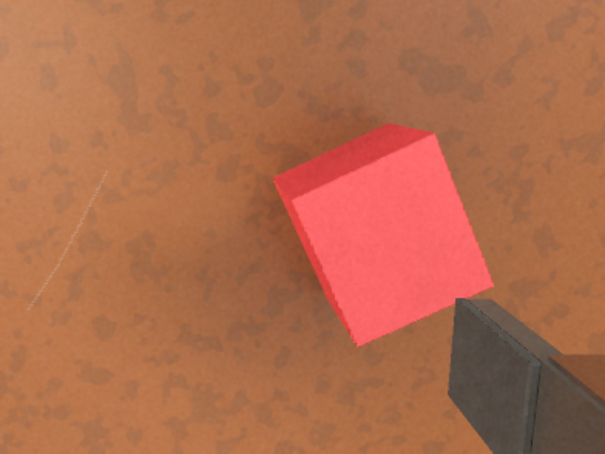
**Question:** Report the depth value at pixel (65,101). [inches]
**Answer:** 9.7 inches.

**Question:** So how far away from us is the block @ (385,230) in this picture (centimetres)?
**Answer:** 22.0 centimetres.

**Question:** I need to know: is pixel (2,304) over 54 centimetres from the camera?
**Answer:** No.

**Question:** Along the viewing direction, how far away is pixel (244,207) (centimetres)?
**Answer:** 26.3 centimetres.

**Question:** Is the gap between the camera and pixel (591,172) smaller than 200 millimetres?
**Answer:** No.

